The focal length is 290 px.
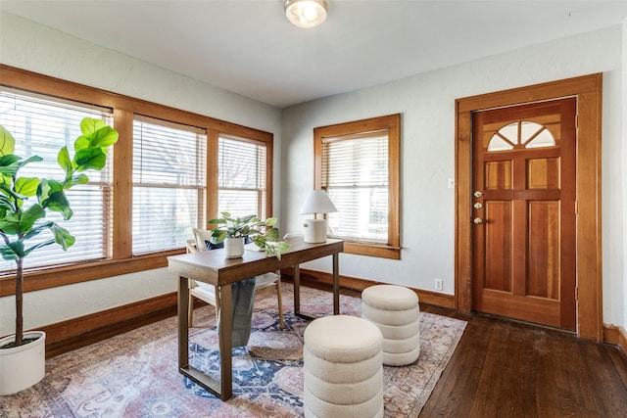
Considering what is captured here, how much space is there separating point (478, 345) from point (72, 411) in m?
2.77

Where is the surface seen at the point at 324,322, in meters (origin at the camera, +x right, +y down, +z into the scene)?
(0.07, 0.66, 1.71)

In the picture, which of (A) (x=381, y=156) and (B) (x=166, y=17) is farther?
(A) (x=381, y=156)

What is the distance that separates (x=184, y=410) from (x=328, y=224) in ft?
9.29

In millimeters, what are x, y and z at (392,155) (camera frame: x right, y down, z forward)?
(943, -644, 3518)

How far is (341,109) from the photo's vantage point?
3.94 metres

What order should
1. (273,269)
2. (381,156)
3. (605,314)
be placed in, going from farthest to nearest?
(381,156)
(605,314)
(273,269)

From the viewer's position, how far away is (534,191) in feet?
9.00

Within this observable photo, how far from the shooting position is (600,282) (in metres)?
2.42

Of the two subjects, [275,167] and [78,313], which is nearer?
[78,313]

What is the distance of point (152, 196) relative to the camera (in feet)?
10.3

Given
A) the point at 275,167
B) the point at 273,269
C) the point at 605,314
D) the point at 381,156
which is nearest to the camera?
the point at 273,269

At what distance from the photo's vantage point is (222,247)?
2.59 metres

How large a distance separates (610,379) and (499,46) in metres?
2.73

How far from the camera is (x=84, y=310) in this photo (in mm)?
2607

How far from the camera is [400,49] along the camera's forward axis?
109 inches

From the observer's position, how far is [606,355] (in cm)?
220

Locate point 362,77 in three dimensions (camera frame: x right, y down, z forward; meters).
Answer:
(0.57, -1.52, 3.41)

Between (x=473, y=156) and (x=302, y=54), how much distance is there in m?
2.02

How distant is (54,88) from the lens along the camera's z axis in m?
2.43

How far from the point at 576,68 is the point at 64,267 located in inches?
185

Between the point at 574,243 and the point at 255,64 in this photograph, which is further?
the point at 255,64

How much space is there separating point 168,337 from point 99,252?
3.47 ft
